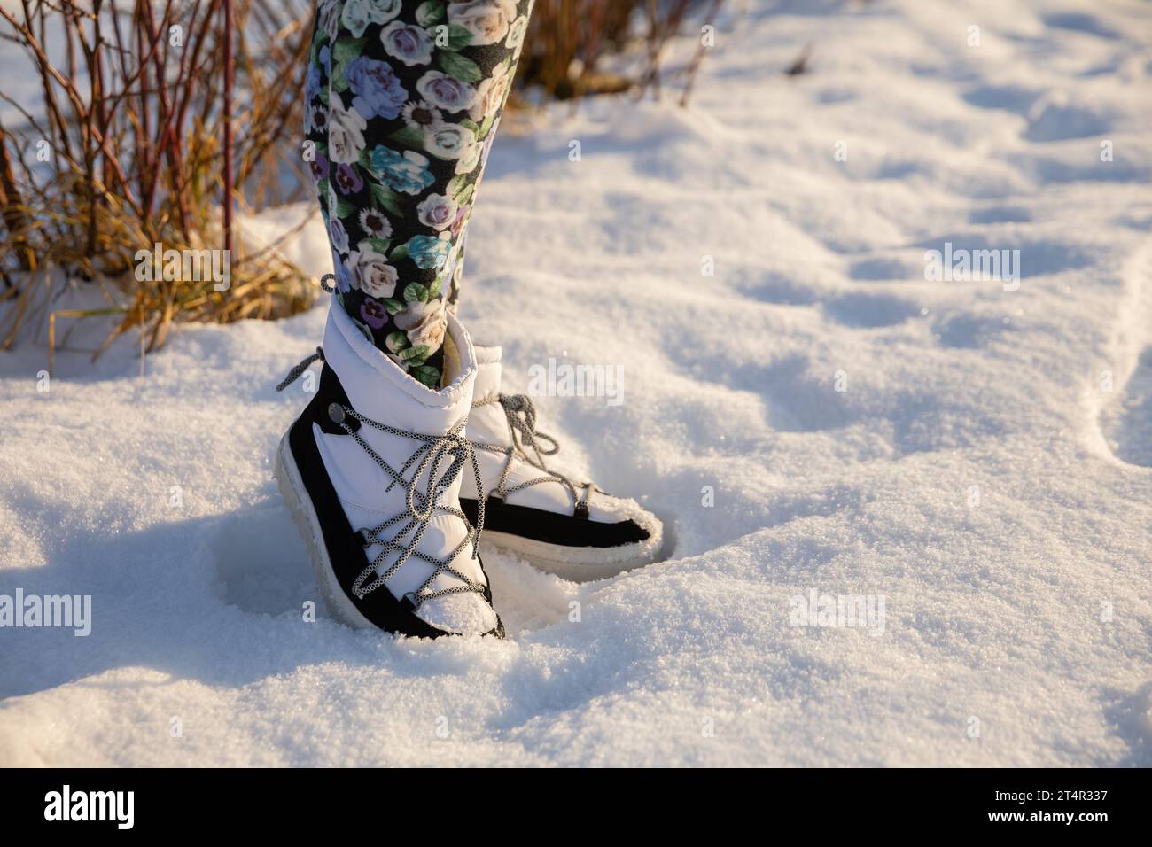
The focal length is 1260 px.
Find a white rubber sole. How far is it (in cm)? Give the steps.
Pixel: (315, 539)
Edge pixels: (280, 439), (352, 625)
Size in pixels = sqrt((352 - 280)**2 + (625 - 439)**2) = 199 px
Actual size ~ 15.3 cm
Depth = focal length * actual size / size in pixels = 1260 * 15.3 / 199 = 96.9 cm
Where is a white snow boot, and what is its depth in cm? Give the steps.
Pixel: (388, 487)
Edge pixels: (335, 303), (418, 635)
Size in pixels = sqrt((418 - 335)**2 + (635 - 303)**2) = 342 px
Actual size ~ 25.2 cm
Depth = focal length * actual size / size in pixels = 1260 * 25.2 / 342 = 92.8 cm
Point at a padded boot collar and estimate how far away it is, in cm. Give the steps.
Pixel: (393, 382)
Edge pixels: (323, 347), (469, 408)
Size in pixels = sqrt((469 - 323)**2 + (408 - 347)**2) = 158 px
Actual size ~ 11.2 cm
Depth = focal length * actual size / size in pixels = 1260 * 11.2 / 158 = 89.3 cm
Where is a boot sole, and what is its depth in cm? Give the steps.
Pixel: (579, 556)
Edge pixels: (483, 540), (657, 559)
Size in pixels = sqrt((657 - 483)**2 + (559 - 540)**2) = 175 px
Actual size ~ 14.5 cm
Depth = focal length * actual size / size in pixels = 1260 * 14.5 / 175 = 104.4 cm
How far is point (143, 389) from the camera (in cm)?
119.3
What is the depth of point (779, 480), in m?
1.116
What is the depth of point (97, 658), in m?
0.890
